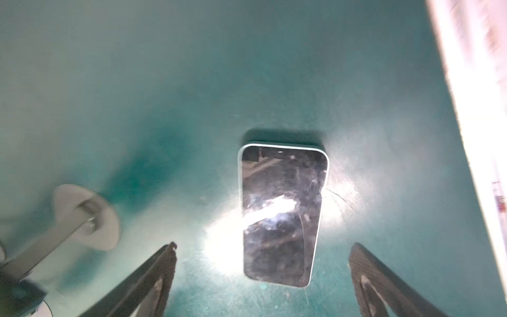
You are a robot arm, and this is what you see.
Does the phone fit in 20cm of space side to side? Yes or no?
yes
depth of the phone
15.2cm
